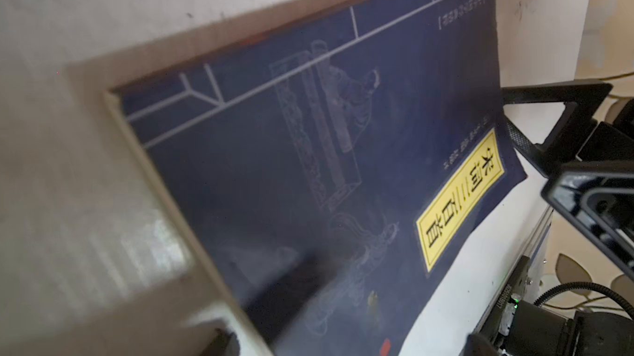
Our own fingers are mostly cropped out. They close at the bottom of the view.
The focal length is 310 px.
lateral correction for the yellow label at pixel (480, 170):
right
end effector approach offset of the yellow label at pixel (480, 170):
11cm
